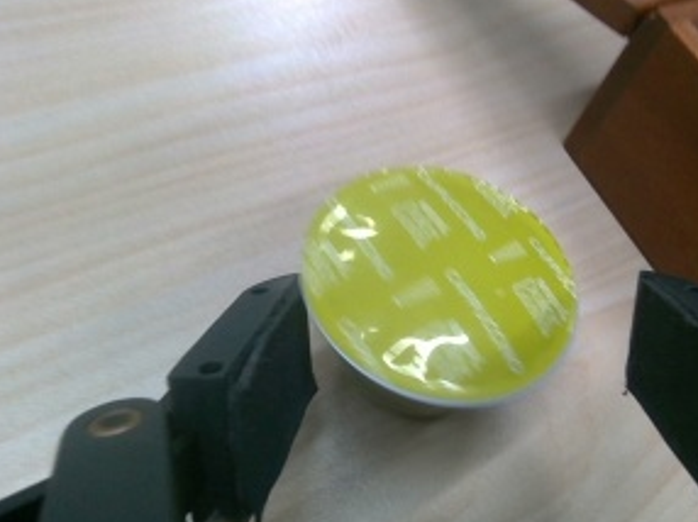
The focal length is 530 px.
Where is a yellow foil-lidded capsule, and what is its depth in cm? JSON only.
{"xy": [440, 296], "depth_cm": 9.9}
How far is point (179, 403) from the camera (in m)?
0.07
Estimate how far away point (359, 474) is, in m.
0.12
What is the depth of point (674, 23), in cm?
12.2
